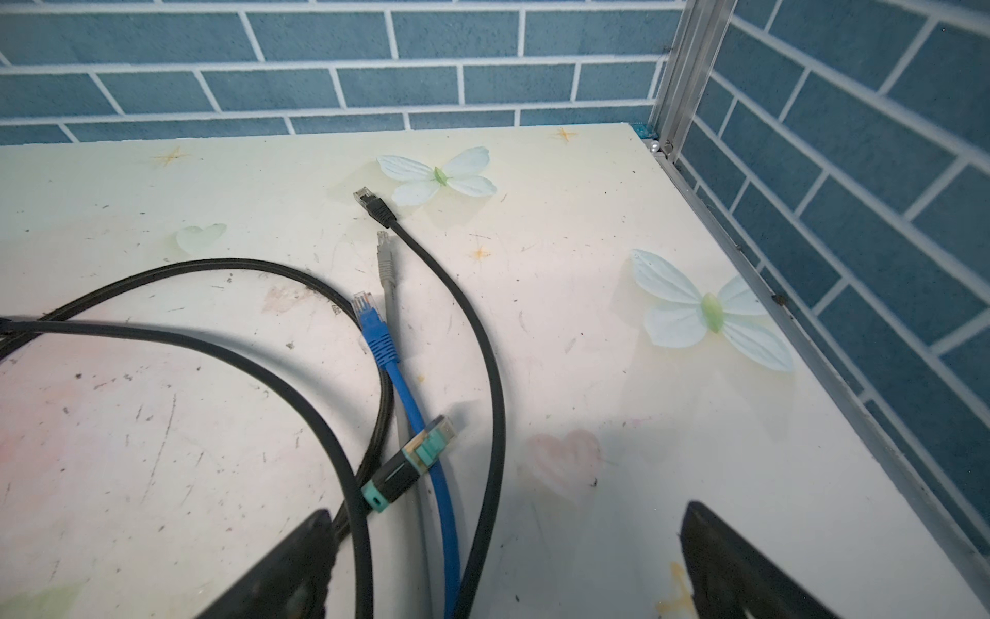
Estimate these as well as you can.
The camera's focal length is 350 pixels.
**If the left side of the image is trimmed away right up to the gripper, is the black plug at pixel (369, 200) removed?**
Yes

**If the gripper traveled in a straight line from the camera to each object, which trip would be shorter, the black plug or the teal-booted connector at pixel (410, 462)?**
The teal-booted connector

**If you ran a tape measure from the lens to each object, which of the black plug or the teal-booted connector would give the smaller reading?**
The teal-booted connector

